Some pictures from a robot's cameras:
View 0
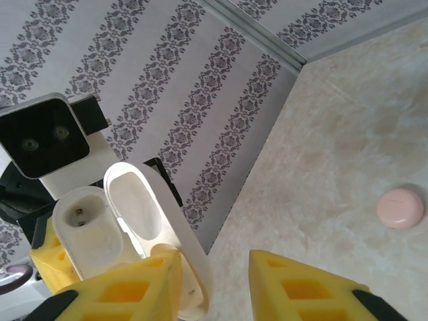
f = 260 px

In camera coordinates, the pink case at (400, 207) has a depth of 30 cm.
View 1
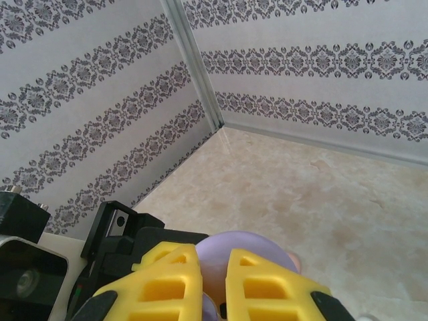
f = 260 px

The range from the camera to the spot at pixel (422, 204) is 46 cm.
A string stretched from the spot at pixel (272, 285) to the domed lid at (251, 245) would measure 3 cm.
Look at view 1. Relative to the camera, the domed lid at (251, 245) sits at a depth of 10 cm.
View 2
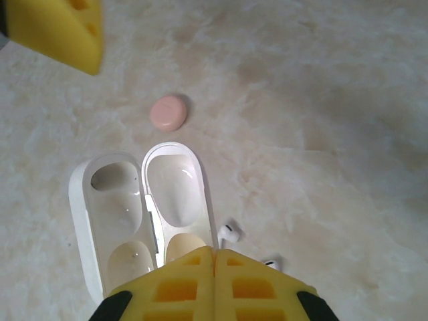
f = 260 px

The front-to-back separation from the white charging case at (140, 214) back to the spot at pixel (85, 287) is 21 cm.
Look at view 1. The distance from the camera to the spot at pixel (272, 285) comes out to 7 cm.
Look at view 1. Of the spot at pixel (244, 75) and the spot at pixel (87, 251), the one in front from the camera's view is the spot at pixel (87, 251).
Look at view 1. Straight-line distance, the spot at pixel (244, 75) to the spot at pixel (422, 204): 50 cm.
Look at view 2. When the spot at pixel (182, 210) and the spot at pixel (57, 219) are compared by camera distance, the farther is the spot at pixel (57, 219).
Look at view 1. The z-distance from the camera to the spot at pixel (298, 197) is 56 cm.
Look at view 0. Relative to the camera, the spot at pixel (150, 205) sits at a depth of 10 cm.
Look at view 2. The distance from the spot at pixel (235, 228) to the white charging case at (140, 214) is 20 cm.
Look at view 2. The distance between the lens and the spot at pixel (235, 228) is 28 cm.
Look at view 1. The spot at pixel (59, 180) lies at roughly 64 cm from the camera.
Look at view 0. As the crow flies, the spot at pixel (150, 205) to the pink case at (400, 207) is 31 cm.
